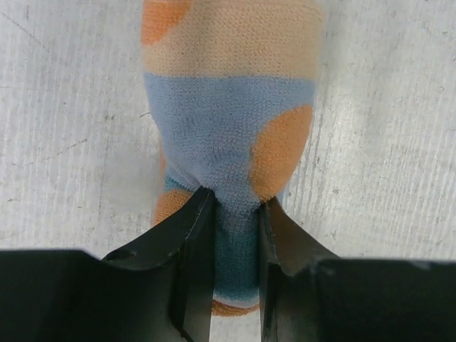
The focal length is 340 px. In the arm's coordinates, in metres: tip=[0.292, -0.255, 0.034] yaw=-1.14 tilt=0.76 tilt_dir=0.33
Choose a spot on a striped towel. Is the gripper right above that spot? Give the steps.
Striped towel: pixel (229, 116)
Where the gripper would land: (235, 181)
Offset right in the image ≈ -0.004 m
Offset up in the image ≈ 0.035 m
Image right, in the arm's axes = (cos(yaw), sin(yaw)) = (cos(-1.14), sin(-1.14)) = (0.418, -0.909)
Image up, in the arm's axes = (-sin(yaw), cos(yaw)) = (0.909, 0.418)
Move = offset right × image right + offset up × image up = -0.004 × (0.418, -0.909) + 0.035 × (0.909, 0.418) = (0.030, 0.018) m
New position = tip + move = (0.292, -0.255) + (0.030, 0.018) = (0.322, -0.237) m
Distance to move = √(0.030² + 0.018²) = 0.035 m
Lined up (within 0.02 m)? 0.035 ≥ 0.02, so no
